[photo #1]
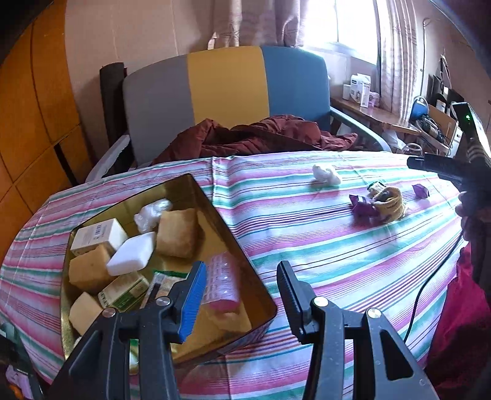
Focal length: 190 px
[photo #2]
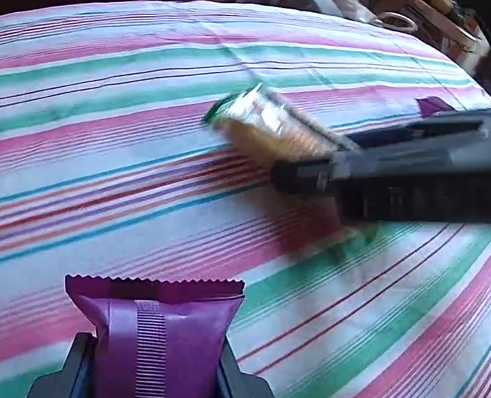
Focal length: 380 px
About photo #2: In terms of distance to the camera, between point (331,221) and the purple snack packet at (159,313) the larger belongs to point (331,221).
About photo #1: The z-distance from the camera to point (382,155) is 48cm.
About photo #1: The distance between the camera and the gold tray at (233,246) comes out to 22cm.
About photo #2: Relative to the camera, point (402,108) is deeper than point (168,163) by 16cm.
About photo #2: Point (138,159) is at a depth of 18cm.
